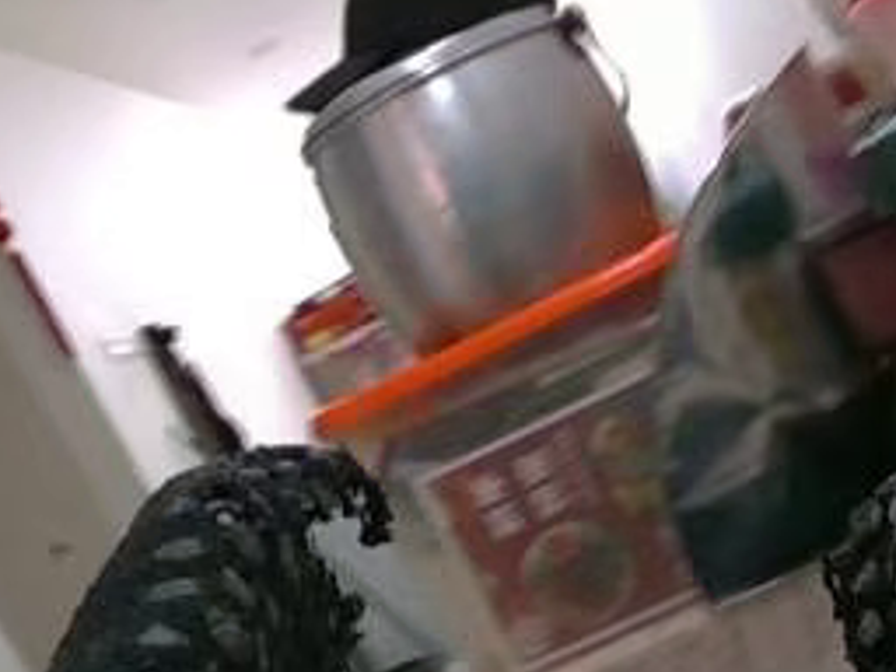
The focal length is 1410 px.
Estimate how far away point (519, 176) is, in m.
1.139
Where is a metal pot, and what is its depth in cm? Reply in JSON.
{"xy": [481, 180], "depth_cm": 114.0}
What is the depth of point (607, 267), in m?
1.150
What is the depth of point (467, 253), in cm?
115.4
